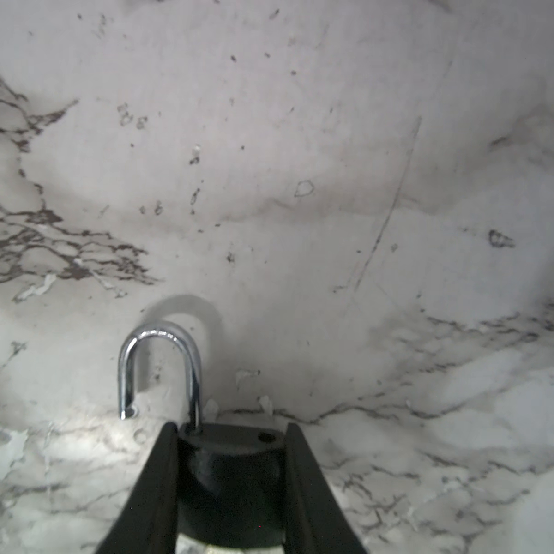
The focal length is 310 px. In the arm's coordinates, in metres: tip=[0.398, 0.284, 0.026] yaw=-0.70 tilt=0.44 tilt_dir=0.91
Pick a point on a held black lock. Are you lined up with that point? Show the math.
Held black lock: pixel (229, 460)
Where the gripper would land: (234, 442)
Offset right in the image ~ -0.001 m
Offset up in the image ~ 0.003 m
Image right, in the arm's axes = (cos(yaw), sin(yaw)) = (cos(-0.70), sin(-0.70)) = (0.765, -0.644)
Image up, in the arm's axes = (-sin(yaw), cos(yaw)) = (0.644, 0.765)
Move = offset right * image right + offset up * image up = -0.001 * (0.765, -0.644) + 0.003 * (0.644, 0.765) = (0.001, 0.003) m
Target = tip + move = (0.398, 0.284) + (0.001, 0.003) = (0.399, 0.287) m
Length of the move = sqrt(0.001**2 + 0.003**2) = 0.003 m
Lined up (within 0.02 m)? 0.003 < 0.02, so yes
